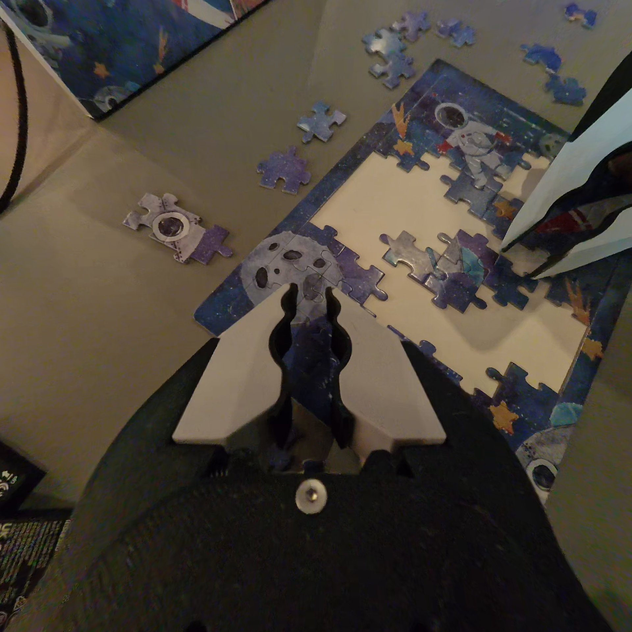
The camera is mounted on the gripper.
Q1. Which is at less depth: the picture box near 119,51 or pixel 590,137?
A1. Pretty sure it's pixel 590,137.

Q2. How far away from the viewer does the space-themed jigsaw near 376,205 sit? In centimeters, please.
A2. Maybe 19 centimetres.

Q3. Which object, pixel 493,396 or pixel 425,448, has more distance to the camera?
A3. Pixel 493,396 lies farther out.

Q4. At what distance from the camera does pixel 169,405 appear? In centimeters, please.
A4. The depth is 7 centimetres.

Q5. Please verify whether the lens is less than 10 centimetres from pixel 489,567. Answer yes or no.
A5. Yes

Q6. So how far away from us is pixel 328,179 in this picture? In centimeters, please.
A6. It's 19 centimetres away.

